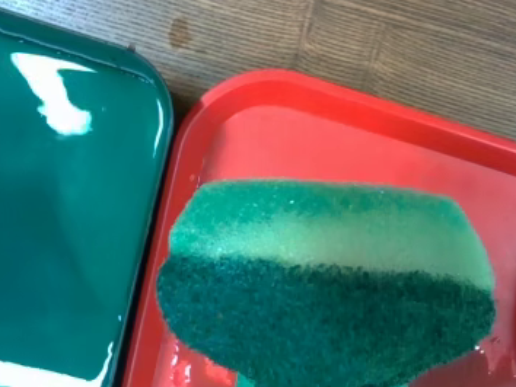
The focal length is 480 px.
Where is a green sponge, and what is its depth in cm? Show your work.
Location: (327, 280)
Endpoints: (169, 325), (492, 307)
Apparent size = sqrt((492 - 169)**2 + (325 - 307)**2) = 324 px
Real size ~ 5.3 cm
Depth = focal length * real size / apparent size = 480 * 5.3 / 324 = 7.9 cm
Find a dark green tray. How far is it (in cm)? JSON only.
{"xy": [13, 114], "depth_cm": 21.3}
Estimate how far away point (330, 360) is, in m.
0.08
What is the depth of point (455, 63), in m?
0.24
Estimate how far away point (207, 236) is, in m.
0.07
